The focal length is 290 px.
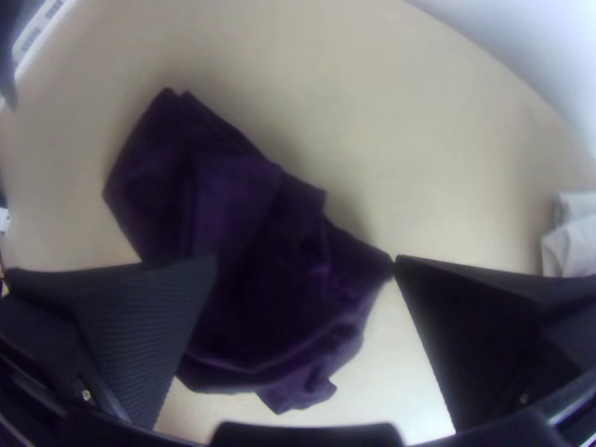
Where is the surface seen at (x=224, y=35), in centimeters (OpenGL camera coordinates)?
(-9.3, 22.8, -28.5)

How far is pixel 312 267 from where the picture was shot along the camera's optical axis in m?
0.181

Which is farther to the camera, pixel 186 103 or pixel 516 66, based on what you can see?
pixel 516 66

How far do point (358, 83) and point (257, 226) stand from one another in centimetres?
19.0

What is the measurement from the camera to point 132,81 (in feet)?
0.981

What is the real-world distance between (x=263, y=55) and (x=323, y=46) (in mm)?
68

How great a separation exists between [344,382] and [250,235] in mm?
184

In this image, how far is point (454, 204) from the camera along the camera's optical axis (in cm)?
24.3

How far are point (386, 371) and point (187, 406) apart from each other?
22.7 centimetres

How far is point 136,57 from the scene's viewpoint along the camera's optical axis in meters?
0.302

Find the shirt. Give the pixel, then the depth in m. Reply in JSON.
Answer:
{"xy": [241, 231], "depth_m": 0.172}

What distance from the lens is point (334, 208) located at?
25.7cm

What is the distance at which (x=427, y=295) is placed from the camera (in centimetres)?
8.0

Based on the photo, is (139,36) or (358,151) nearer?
(358,151)

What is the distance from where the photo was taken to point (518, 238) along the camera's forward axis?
230 mm

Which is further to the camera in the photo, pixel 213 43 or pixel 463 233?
pixel 213 43

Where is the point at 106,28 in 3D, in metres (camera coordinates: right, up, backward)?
(-0.344, 0.323, -0.321)

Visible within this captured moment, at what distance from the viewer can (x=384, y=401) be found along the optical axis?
240mm
